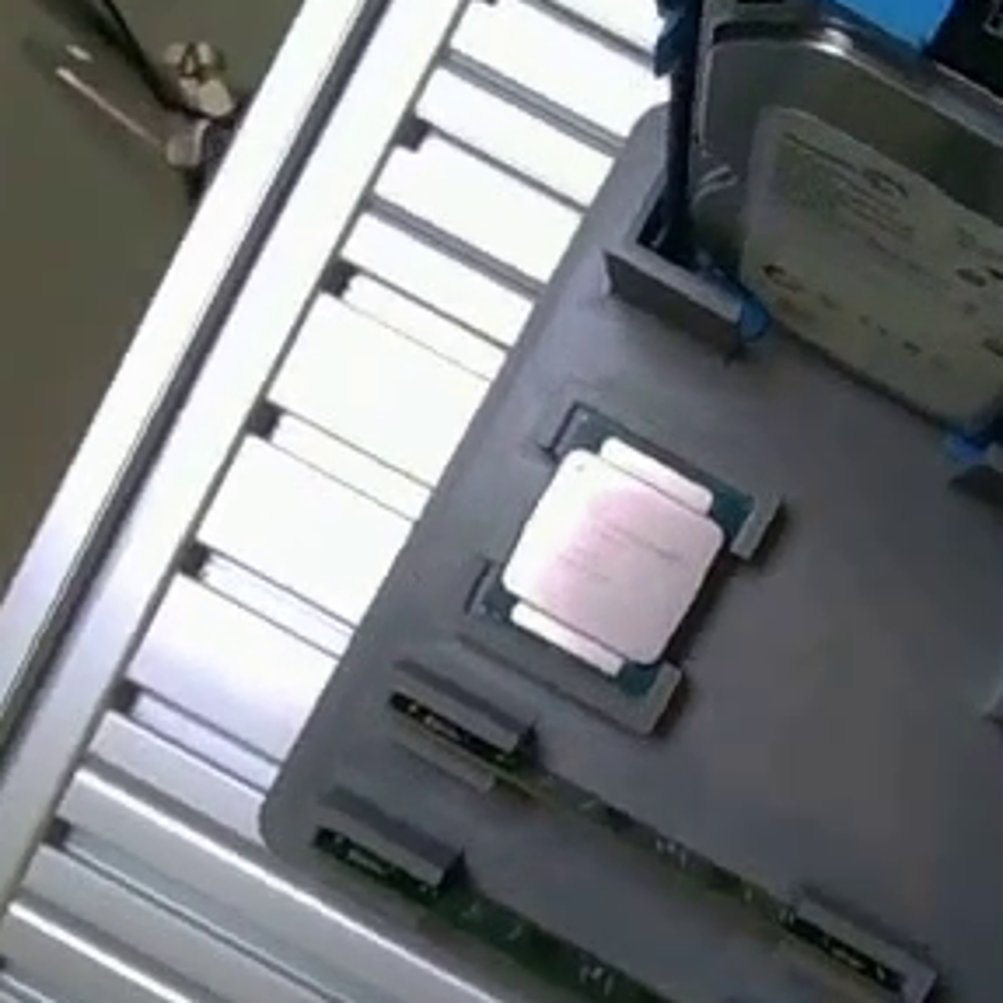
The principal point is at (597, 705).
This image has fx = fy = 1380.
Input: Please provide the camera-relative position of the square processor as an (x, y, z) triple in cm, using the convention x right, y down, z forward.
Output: (0.5, -3.7, 32.2)
